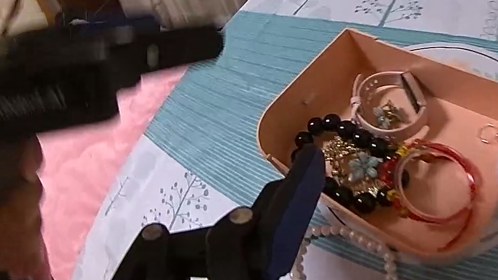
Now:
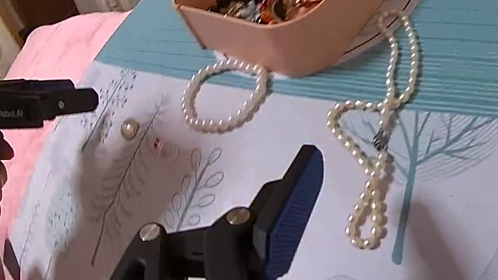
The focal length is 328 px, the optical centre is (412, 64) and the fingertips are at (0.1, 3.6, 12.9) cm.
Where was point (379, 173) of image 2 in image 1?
out of view
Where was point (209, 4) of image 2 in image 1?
[298, 126]
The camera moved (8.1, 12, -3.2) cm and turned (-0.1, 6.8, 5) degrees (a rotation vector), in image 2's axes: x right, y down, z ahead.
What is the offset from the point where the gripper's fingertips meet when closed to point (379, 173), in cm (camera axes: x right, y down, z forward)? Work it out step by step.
Match in image 1: out of view, so can't triangulate
Depth ≈ 16.0 cm
Right of the camera ≈ -1.7 cm
Down from the camera ≈ 5.6 cm
Offset = (right, down, depth) - fingertips = (-1.7, 5.6, 16.0) - (0.1, 3.6, 12.9) = (-1.8, 2.0, 3.1) cm
Between the fingers? no
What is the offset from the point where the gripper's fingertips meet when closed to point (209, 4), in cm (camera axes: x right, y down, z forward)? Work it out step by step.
Match in image 1: (298, 126)
Lens distortion: too large to triangulate
Depth ≈ 27.4 cm
Right of the camera ≈ -19.9 cm
Down from the camera ≈ -5.9 cm
Offset = (right, down, depth) - fingertips = (-19.9, -5.9, 27.4) - (0.1, 3.6, 12.9) = (-20.0, -9.5, 14.5) cm
Between the fingers? no
